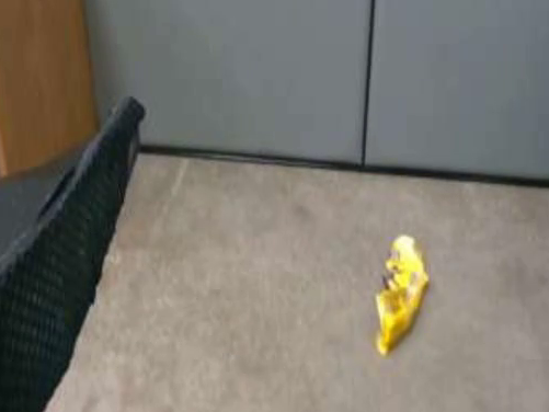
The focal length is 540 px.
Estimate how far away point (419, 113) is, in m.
1.07
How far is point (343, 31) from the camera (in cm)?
102.1
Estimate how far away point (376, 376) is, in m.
0.72
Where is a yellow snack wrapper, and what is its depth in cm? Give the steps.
Position in the image: (399, 300)
Edge pixels: (384, 354), (415, 242)
Apparent size = √((415 − 384)² + (354 − 242)²) = 116 px
Physical size ≈ 17.5 cm
Distance from the camera = focal length × physical size ÷ apparent size = 540 × 17.5 ÷ 116 = 81.5 cm
